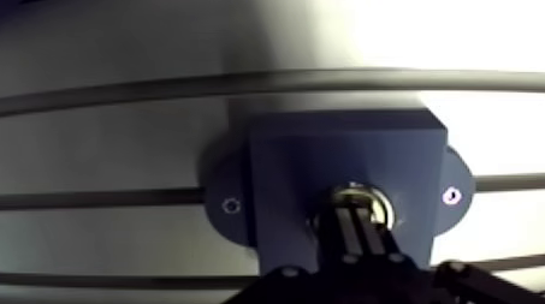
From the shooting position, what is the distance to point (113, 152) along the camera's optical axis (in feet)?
0.64

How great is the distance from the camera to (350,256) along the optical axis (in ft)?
0.45

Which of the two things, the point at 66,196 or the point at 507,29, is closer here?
the point at 507,29

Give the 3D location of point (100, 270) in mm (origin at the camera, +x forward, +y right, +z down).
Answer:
(220, -88, 60)

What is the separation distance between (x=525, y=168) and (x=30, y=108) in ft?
0.76

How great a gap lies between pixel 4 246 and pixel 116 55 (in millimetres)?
127

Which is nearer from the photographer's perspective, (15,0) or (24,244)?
(15,0)

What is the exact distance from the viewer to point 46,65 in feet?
0.58

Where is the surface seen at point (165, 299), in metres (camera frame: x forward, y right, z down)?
(0.229, -0.056, 0.077)

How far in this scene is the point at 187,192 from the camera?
0.683ft

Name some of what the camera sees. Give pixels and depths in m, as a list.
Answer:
- metal bearing [366, 195]: 0.171 m
- dark blue housing block [291, 156]: 0.169 m

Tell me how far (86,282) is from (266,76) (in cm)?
14.9

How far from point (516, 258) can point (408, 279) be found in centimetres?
14.0

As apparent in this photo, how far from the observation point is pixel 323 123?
0.572ft

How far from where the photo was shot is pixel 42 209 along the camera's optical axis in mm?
207

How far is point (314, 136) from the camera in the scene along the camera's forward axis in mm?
166

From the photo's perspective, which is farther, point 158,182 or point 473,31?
point 158,182

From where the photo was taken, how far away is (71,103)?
0.624ft
